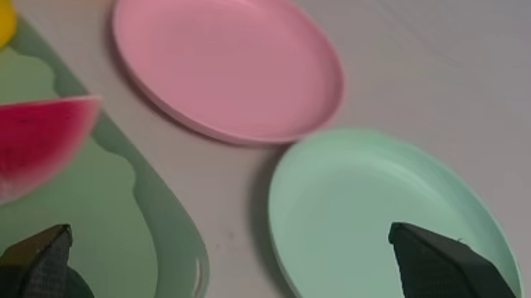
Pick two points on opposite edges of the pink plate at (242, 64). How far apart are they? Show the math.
Real size ≈ 20.0 cm
Endpoints: (117, 2), (336, 111)
Size in pixels = √((336 − 117)² + (111 − 2)²) = 245 px
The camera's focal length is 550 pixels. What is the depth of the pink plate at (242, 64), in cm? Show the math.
Distance = focal length × real size / size in pixels = 550 × 20.0 / 245 = 44.9 cm
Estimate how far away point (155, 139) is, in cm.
40.5
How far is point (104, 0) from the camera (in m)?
0.474
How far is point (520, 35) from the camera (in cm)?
61.6
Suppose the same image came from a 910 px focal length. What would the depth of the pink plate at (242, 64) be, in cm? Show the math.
Distance = focal length × real size / size in pixels = 910 × 20.0 / 245 = 74.3 cm
